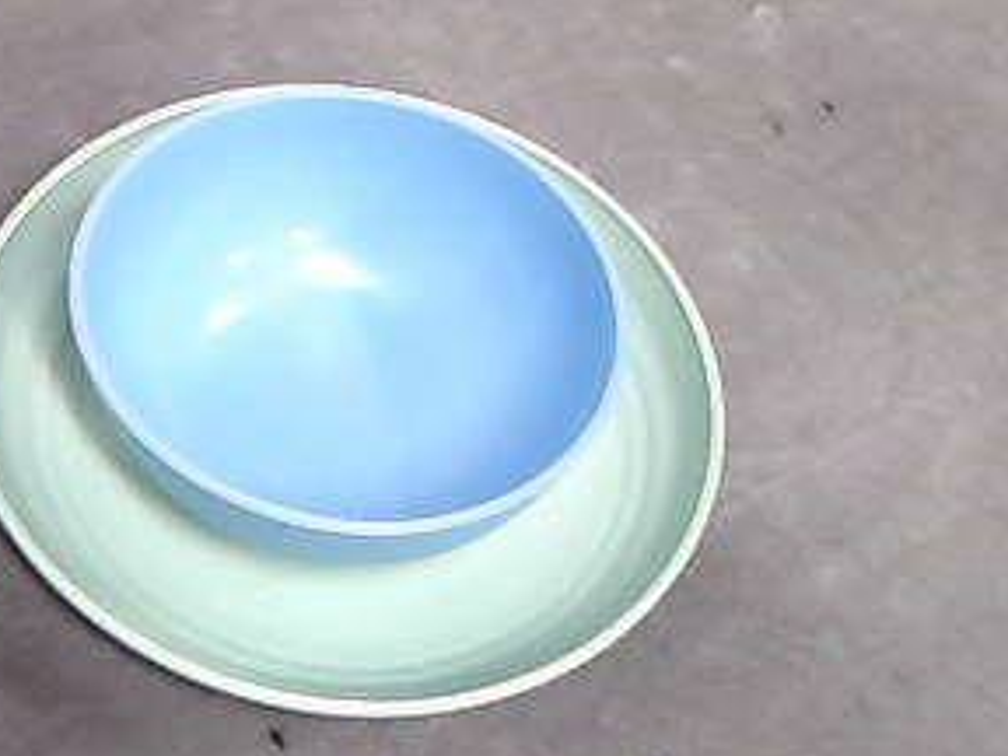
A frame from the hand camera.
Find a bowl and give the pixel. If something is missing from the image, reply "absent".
column 341, row 309
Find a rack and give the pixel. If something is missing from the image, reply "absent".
absent
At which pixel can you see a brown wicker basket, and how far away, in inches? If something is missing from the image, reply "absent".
absent
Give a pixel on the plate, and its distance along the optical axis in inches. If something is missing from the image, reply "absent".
column 579, row 565, 16 inches
